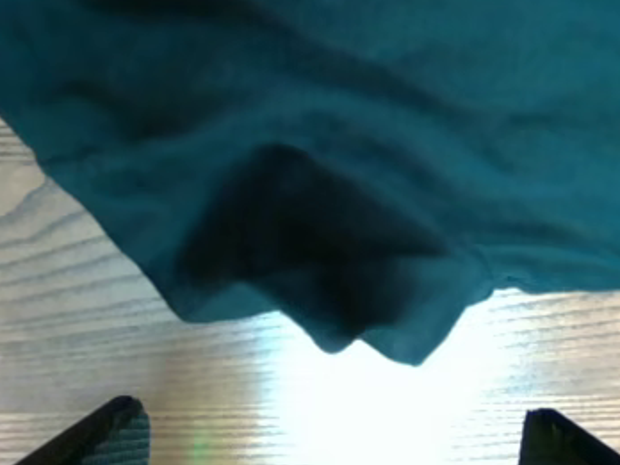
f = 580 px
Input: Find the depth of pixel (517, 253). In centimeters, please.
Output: approximately 22.1cm
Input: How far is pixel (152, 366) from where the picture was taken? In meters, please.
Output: approximately 0.253m
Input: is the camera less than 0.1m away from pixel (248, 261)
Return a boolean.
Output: false
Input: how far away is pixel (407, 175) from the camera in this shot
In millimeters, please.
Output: approximately 202mm
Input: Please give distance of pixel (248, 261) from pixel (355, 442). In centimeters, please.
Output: approximately 12.1cm
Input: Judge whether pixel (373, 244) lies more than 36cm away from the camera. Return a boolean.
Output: false
